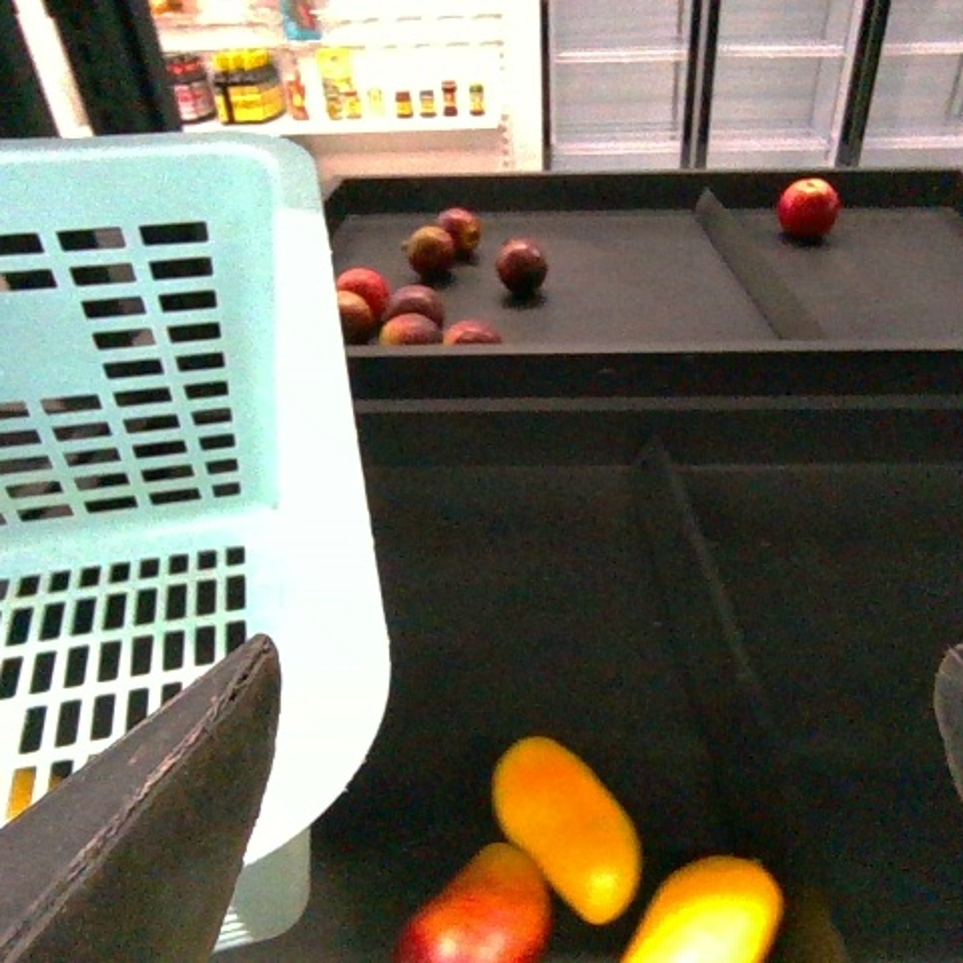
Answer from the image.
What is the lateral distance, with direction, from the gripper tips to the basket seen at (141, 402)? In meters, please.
left: 0.196 m

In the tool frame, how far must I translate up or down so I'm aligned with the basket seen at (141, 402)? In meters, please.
down: 0.080 m

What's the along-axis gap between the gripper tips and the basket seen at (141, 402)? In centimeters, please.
26.5 cm

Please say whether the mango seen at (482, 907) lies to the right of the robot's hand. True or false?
false

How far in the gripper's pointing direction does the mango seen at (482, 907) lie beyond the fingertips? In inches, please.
7.0 in

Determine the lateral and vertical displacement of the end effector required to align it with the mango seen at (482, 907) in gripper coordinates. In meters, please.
left: 0.040 m / down: 0.331 m

